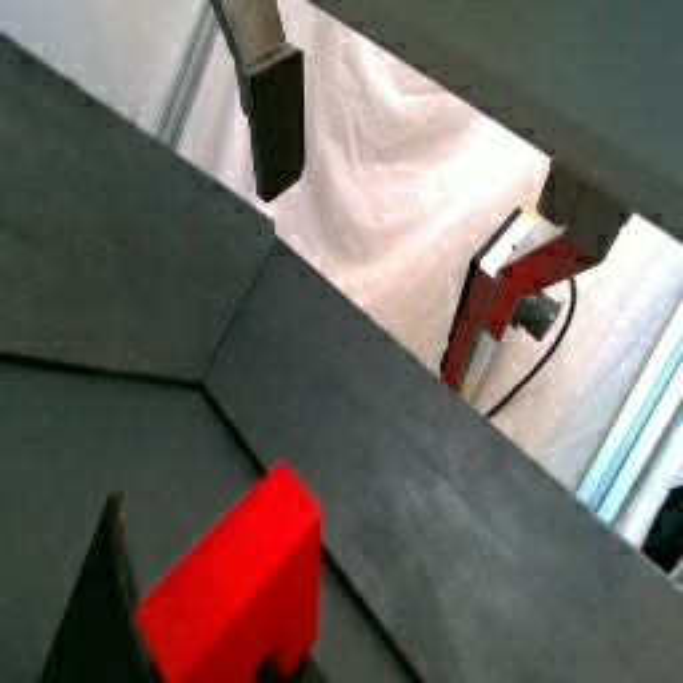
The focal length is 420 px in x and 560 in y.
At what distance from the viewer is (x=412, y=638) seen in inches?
13.07

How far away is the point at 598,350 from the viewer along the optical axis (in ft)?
1.585

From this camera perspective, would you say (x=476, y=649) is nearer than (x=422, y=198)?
Yes

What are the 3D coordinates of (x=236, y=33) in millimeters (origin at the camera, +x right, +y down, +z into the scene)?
(-29, -69, 123)

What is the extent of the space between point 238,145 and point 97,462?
2.192 feet

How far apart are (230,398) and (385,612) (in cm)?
23.2

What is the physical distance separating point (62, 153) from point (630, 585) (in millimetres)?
577

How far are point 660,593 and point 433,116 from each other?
0.539 metres

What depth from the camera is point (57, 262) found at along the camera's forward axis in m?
0.360

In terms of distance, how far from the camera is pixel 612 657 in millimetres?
325

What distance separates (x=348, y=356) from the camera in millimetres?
499

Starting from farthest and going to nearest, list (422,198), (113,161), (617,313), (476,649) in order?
(422,198) → (617,313) → (113,161) → (476,649)

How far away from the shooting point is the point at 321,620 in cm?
31.9

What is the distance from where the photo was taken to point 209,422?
0.445 metres

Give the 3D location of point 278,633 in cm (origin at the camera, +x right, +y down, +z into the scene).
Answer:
(-2.3, 9.2, 17.6)

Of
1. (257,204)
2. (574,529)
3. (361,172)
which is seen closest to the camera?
(574,529)

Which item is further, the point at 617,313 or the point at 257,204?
the point at 257,204

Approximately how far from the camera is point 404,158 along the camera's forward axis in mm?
676

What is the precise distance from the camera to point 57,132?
37.4 centimetres

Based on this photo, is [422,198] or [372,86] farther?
[372,86]

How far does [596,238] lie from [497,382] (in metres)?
0.476

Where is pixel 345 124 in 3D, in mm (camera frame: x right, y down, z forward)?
(21, -293, 739)

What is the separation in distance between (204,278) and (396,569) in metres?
0.324
